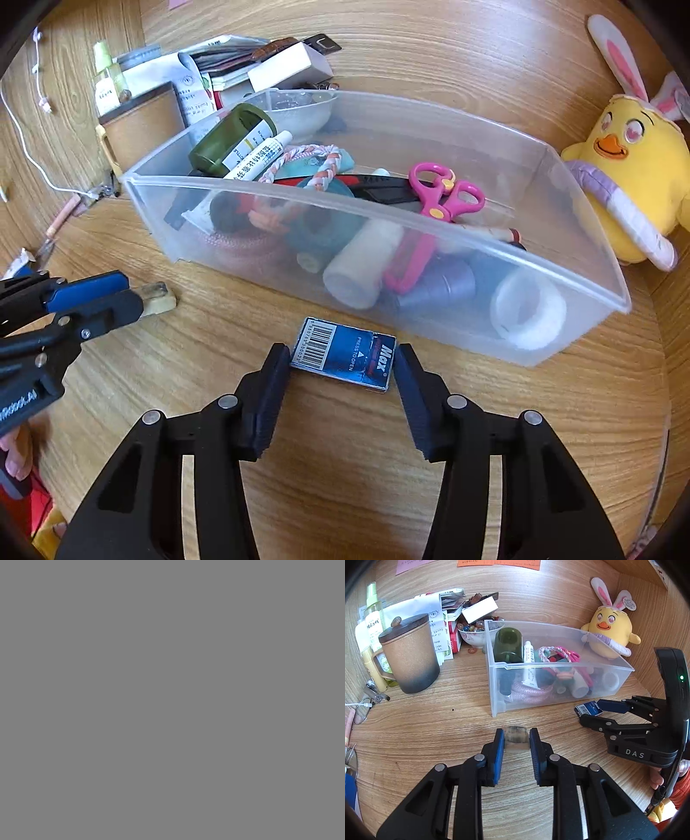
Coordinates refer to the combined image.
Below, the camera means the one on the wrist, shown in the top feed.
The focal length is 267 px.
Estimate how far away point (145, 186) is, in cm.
10.7
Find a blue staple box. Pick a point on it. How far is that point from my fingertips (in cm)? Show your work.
Where the fingertips would meet: pixel (342, 358), depth: about 12.9 cm
Blue staple box: pixel (343, 353), depth: about 12.2 cm
Forward = object depth - fingertip depth = 12.2 - 12.9 = -0.7 cm
Right of the fingertips: about 0.1 cm
Down from the fingertips: about -0.5 cm
Total distance = sqrt(forward^2 + right^2 + down^2) = sqrt((-0.7)^2 + 0.1^2 + (-0.5)^2) = 0.9 cm
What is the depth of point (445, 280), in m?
0.092
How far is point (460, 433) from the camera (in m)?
0.062
